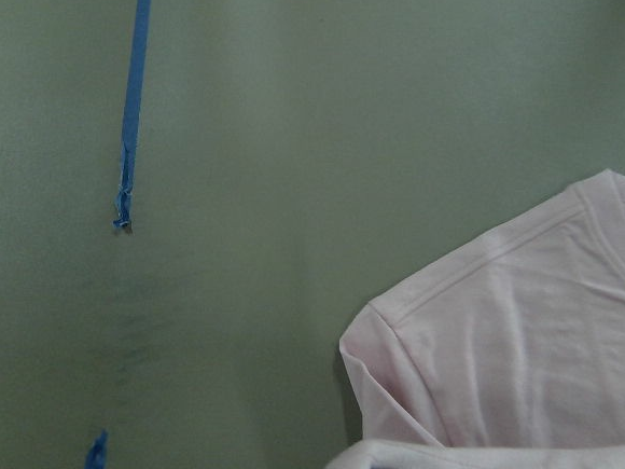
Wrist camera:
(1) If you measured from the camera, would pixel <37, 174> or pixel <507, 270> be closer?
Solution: pixel <507, 270>
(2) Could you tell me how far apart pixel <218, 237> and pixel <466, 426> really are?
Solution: approximately 162 mm
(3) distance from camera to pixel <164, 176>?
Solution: approximately 300 mm
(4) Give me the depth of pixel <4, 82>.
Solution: approximately 333 mm
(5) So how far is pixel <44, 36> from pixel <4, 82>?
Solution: approximately 41 mm
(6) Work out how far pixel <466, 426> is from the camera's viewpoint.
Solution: approximately 240 mm
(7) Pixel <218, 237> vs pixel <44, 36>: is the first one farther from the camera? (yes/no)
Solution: no
